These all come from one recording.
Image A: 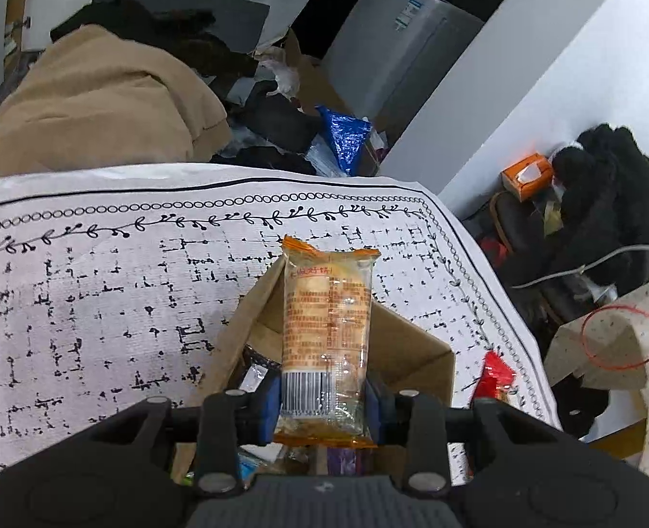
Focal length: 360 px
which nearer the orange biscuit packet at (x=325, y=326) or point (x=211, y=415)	point (x=211, y=415)
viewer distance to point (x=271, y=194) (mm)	407
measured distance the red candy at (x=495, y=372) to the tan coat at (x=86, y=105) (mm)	596
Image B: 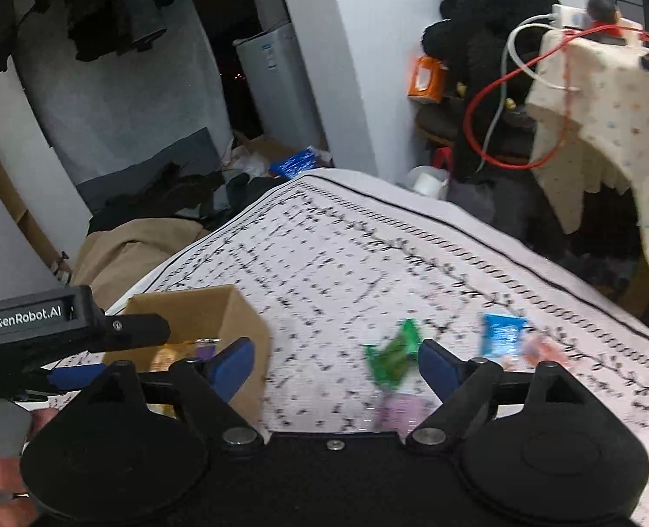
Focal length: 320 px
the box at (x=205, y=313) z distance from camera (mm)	325
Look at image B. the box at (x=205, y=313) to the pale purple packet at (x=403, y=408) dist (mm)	218
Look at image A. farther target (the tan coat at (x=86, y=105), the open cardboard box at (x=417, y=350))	tan coat
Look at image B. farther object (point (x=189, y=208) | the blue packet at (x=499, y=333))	point (x=189, y=208)
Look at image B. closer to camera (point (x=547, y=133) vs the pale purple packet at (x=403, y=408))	pale purple packet at (x=403, y=408)
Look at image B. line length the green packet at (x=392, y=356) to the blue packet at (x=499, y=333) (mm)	109
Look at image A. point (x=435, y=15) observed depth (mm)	977
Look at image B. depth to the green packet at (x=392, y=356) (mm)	269
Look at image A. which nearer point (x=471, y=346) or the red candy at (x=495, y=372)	red candy at (x=495, y=372)
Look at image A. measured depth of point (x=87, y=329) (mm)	229
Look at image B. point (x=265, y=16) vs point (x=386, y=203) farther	point (x=265, y=16)
